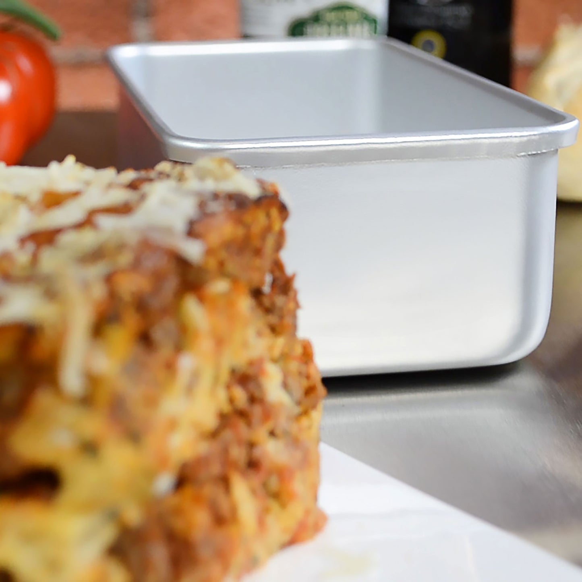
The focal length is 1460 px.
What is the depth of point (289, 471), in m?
0.351
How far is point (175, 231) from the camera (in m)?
0.323
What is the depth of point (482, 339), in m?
0.433
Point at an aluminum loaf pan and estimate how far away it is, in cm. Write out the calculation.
Position in the image: (374, 185)
Edges: (119, 46), (549, 297)
Size in the image = √((549 − 119)² + (297 − 46)²) = 498 px
True size ≈ 14.5 cm
Distance from the camera = focal length × true size / size in the image = 1460 × 14.5 / 498 = 42.5 cm
